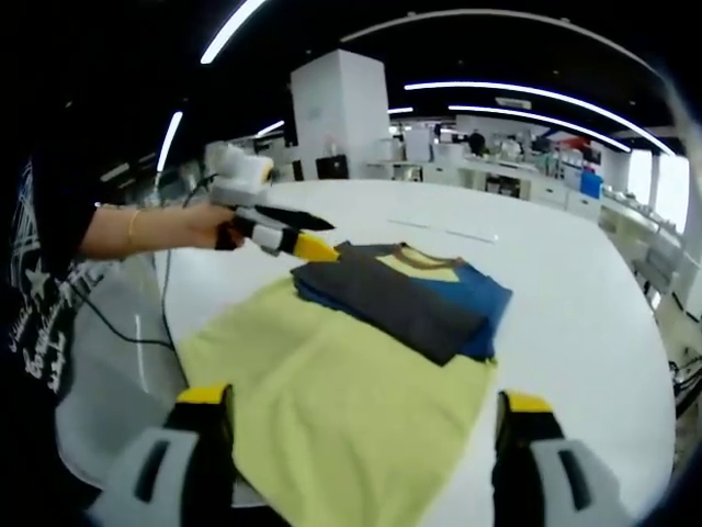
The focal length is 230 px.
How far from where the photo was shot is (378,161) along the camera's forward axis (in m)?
2.54

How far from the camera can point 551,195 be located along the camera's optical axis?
4.948 feet

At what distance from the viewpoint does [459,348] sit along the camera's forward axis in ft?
0.76

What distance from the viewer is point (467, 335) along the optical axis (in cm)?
24.0

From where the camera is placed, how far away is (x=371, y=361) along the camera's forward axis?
23.7cm

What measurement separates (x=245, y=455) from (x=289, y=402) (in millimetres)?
73

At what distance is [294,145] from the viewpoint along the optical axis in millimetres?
2865

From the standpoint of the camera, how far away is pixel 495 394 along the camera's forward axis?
0.18m

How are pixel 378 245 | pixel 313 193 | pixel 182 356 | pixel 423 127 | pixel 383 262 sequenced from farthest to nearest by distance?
pixel 423 127 → pixel 313 193 → pixel 378 245 → pixel 383 262 → pixel 182 356

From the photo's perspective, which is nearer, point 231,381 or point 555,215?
point 231,381

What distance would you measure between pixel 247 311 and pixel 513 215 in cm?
78.4

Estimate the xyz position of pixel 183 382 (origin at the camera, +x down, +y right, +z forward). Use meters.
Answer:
(0.128, -0.231, 0.214)

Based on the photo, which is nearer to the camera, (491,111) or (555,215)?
(555,215)

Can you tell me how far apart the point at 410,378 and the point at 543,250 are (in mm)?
457

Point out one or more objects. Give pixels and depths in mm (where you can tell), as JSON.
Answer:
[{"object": "yellow template", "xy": [329, 406], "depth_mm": 194}, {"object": "white desk", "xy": [592, 318]}]

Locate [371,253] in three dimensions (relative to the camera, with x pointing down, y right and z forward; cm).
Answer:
(-6.0, 1.9, 44.6)

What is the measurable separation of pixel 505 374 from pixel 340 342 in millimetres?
190

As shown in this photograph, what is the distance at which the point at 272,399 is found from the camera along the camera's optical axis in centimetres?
20.2
